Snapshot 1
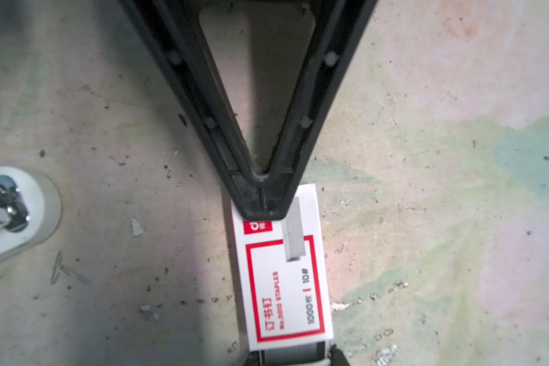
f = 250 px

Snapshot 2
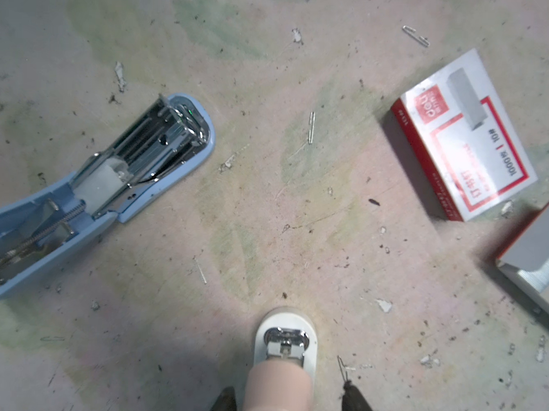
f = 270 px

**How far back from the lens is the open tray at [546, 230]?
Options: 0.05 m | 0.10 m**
0.10 m

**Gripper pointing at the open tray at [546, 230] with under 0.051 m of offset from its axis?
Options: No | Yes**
No

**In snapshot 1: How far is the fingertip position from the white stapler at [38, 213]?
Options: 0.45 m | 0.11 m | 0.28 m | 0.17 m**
0.11 m

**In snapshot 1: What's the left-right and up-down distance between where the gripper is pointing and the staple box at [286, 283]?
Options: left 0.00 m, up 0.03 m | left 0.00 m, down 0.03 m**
left 0.00 m, up 0.03 m

